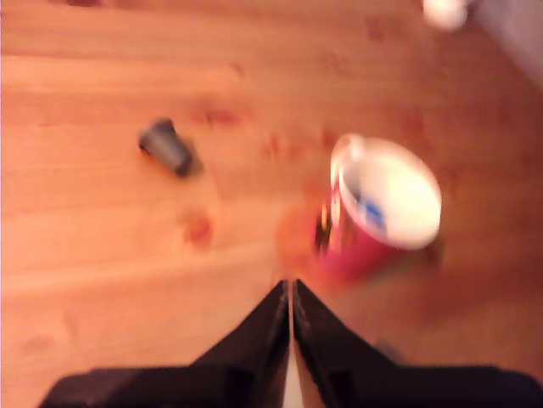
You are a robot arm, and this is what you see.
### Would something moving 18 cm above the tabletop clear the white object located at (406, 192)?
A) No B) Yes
B

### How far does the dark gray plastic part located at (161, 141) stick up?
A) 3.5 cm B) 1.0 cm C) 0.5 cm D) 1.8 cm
A

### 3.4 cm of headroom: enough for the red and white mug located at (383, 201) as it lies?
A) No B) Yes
A

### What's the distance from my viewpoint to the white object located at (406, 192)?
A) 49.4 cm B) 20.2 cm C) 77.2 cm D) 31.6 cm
D

